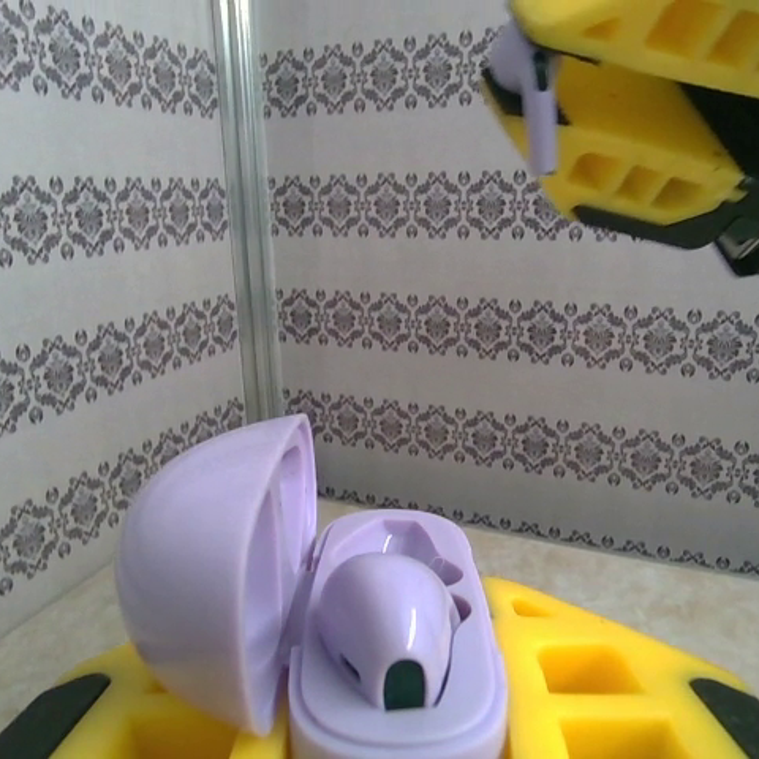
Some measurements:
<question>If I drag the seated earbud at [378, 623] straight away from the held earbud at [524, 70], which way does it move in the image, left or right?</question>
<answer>left</answer>
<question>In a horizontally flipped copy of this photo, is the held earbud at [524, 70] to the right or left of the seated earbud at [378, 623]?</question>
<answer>left</answer>
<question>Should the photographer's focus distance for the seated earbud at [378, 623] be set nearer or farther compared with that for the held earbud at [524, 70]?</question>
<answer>nearer</answer>
